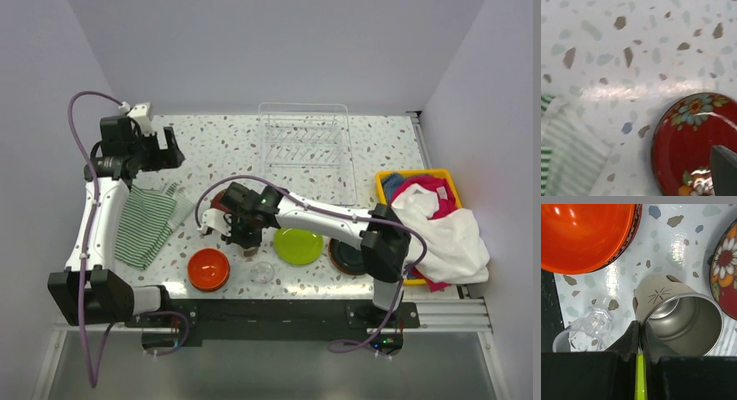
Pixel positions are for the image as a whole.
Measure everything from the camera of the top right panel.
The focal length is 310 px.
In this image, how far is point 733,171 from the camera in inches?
4.47

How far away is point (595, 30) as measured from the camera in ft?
1.269

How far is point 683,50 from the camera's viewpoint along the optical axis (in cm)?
41.7

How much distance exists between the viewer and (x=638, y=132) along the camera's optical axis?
1.283 ft

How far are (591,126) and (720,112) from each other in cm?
17.1

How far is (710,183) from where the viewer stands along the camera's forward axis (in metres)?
0.405

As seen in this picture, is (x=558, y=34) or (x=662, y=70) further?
(x=662, y=70)

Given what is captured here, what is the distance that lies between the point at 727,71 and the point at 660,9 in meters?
0.127

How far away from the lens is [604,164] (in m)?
0.359

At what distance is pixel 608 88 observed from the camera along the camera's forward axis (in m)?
0.385

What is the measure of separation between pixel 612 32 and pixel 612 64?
0.133ft

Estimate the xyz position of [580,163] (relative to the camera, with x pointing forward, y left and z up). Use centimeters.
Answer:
(35.5, 6.7, -7.6)

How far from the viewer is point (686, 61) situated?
1.366ft

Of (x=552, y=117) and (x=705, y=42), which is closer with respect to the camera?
(x=552, y=117)

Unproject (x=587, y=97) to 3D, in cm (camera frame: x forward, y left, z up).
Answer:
(37.8, 6.3, 0.1)

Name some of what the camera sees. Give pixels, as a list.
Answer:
- glazed red plate [707, 151]

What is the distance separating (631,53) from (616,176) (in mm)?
157

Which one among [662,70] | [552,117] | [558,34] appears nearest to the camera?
[552,117]
